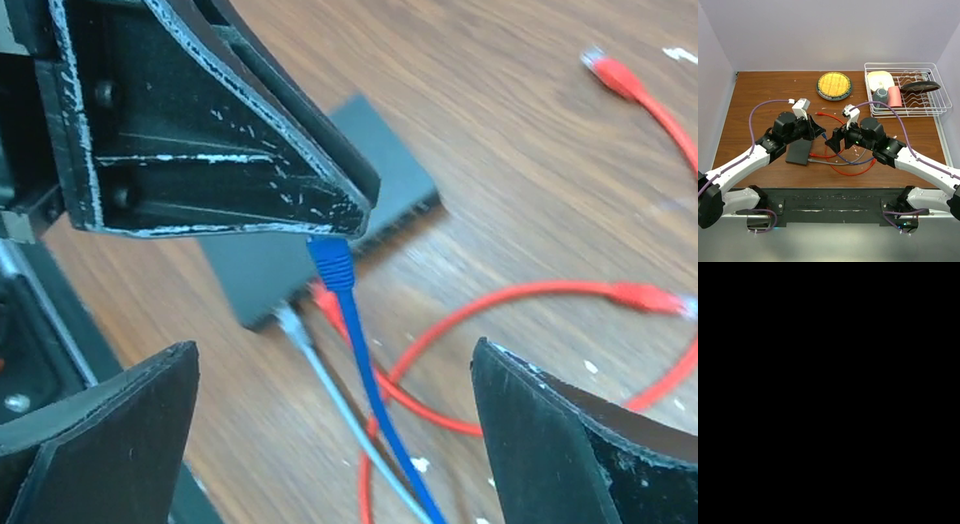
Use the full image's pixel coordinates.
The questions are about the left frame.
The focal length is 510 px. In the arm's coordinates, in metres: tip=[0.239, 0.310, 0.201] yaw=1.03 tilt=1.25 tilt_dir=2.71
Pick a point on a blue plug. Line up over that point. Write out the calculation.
Blue plug: at (330, 261)
Spot straight below the gripper: (431, 419)
Offset right in the picture ≈ -0.005 m
Offset up in the picture ≈ 0.035 m
Picture right, in the arm's axes = (cos(yaw), sin(yaw)) = (cos(1.03), sin(1.03)) = (0.515, 0.857)
Picture up, in the arm's axes = (-sin(yaw), cos(yaw)) = (-0.857, 0.515)
Move = offset right * picture right + offset up * picture up = -0.005 * (0.515, 0.857) + 0.035 * (-0.857, 0.515) = (-0.033, 0.014) m
Target = tip + move = (0.239, 0.310) + (-0.033, 0.014) = (0.206, 0.324) m
Distance to move = sqrt((-0.033)^2 + 0.014^2) = 0.036 m
Lined up before the move (within 0.02 m)? 0.036 >= 0.02, so no
